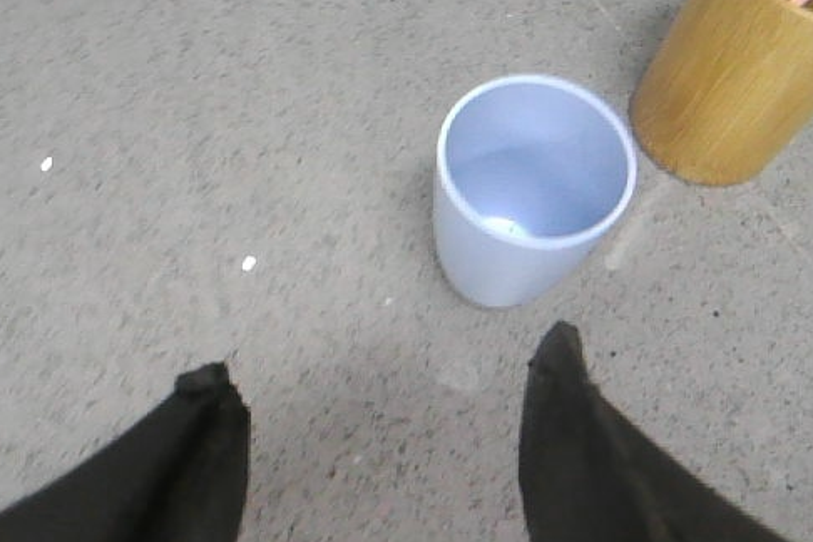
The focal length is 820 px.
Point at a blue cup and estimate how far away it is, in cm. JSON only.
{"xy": [537, 156], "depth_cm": 37.2}
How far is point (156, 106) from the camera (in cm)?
45.0
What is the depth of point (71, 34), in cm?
46.7
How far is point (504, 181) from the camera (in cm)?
39.6
